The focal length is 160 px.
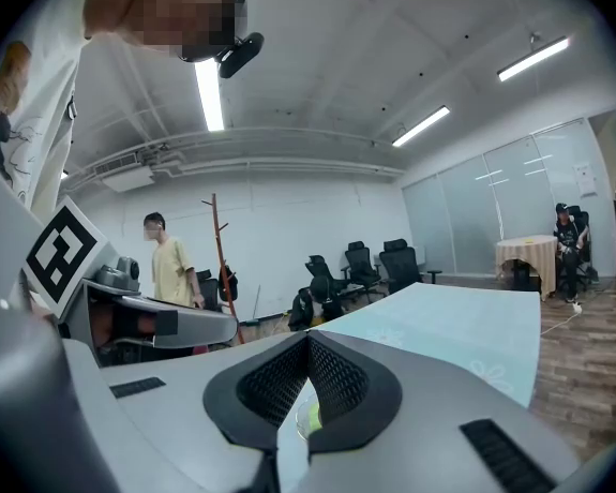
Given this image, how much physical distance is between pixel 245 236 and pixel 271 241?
0.454 m

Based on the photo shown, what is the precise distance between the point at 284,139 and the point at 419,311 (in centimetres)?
324.4

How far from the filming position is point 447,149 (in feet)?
8.045

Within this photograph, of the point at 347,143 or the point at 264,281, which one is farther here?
the point at 347,143

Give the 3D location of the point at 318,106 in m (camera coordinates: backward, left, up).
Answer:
(-2.394, -0.169, 2.531)

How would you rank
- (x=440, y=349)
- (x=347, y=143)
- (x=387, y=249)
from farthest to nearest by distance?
(x=347, y=143) → (x=387, y=249) → (x=440, y=349)

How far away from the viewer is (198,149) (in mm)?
2231

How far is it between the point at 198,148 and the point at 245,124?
95.3 centimetres

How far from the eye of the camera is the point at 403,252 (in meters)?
1.999

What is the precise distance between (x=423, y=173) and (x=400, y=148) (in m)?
0.935

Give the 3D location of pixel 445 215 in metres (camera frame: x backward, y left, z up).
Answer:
(-2.838, -2.985, 0.685)

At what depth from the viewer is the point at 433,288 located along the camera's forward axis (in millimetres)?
834

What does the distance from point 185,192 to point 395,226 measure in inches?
180.27

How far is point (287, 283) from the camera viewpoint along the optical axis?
111.50 inches

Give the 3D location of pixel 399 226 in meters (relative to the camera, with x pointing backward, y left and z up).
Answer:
(-3.739, -2.306, 0.512)

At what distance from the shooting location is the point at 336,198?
10.870 ft

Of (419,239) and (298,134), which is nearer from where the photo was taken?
(298,134)

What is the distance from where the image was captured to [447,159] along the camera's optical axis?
98.93 inches

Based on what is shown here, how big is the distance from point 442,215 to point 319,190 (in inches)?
109.72

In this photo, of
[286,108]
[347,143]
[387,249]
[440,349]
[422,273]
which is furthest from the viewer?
[422,273]

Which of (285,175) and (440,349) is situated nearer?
(440,349)

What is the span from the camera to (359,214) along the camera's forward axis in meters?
3.440

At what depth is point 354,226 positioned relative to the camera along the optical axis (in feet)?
11.011
